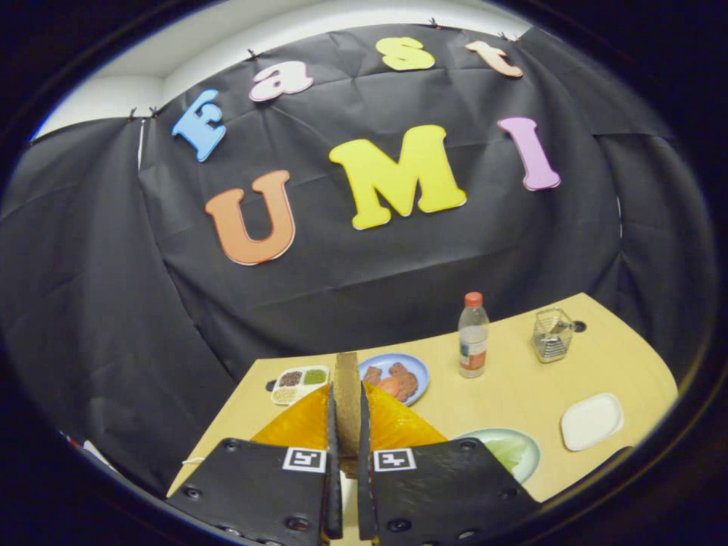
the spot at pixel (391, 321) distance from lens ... 0.81 m.
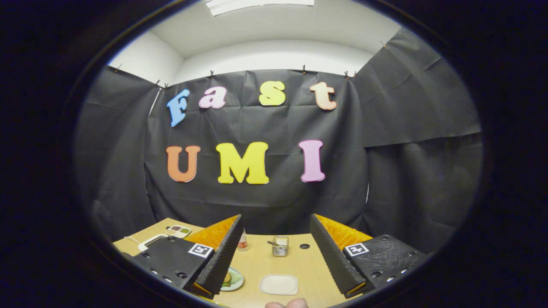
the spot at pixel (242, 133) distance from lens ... 0.92 m.
